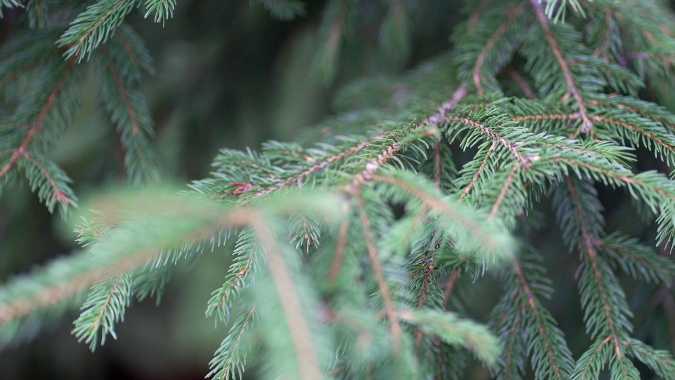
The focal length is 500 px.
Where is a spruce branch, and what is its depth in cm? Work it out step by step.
Location: (378, 274)
Edge pixels: (356, 187), (397, 353)
Apparent span = √((397 − 356)² + (353 − 187)²) = 171 px
Real span ≈ 8.2 cm
Depth = focal length × real span / apparent span = 500 × 8.2 / 171 = 24.0 cm
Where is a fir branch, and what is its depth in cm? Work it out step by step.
Location: (599, 281)
Edge pixels: (568, 177), (620, 358)
Apparent span = √((620 − 568)² + (358 − 177)²) = 188 px
Real span ≈ 13.1 cm
Depth = focal length × real span / apparent span = 500 × 13.1 / 188 = 34.8 cm
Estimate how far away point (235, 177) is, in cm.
33.6
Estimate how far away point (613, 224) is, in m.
0.49
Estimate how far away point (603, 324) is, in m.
0.34
